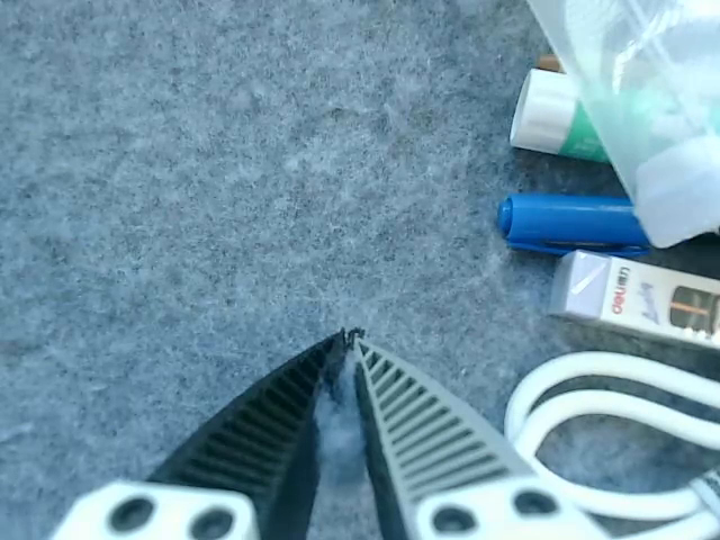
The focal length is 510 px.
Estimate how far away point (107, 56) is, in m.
0.149
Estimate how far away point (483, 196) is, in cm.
13.9
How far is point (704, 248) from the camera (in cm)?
13.5
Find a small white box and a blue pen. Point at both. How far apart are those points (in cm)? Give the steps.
Small white box: pixel (644, 305), depth: about 12.3 cm
Blue pen: pixel (573, 223), depth: about 13.0 cm
Difference in the image plane: about 2.5 cm
Depth difference = 13.0 - 12.3 = 0.7 cm
Straight-line distance = sqrt(difference in the image plane^2 + depth difference^2) = sqrt(2.5^2 + 0.7^2) = 2.6 cm
